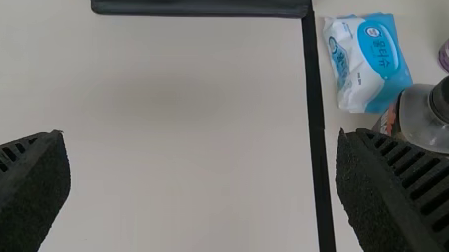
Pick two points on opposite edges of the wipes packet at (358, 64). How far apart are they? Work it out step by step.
Real size ≈ 8.4 cm
Opposite edges: (332, 70), (402, 55)
Size in pixels = √((402 - 332)² + (70 - 55)²) = 72 px
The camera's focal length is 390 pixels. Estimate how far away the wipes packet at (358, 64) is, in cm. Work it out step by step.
Depth = focal length × real size / size in pixels = 390 × 8.4 / 72 = 45.5 cm
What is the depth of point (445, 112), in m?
0.32
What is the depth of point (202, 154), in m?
0.45
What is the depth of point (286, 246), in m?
0.41
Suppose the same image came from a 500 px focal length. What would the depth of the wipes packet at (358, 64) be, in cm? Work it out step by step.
Depth = focal length × real size / size in pixels = 500 × 8.4 / 72 = 58.3 cm
